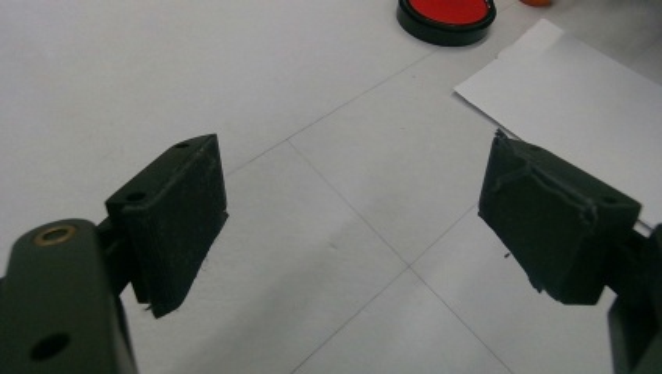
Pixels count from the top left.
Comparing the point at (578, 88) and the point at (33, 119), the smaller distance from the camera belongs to the point at (33, 119).
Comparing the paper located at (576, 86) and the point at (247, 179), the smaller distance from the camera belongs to the point at (247, 179).
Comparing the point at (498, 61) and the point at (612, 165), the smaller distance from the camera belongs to the point at (612, 165).
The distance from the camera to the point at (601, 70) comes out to twenty-two centimetres.
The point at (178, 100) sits twenty centimetres from the camera.
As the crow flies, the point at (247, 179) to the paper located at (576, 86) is twenty-one centimetres.
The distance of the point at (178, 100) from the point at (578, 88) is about twenty-five centimetres.
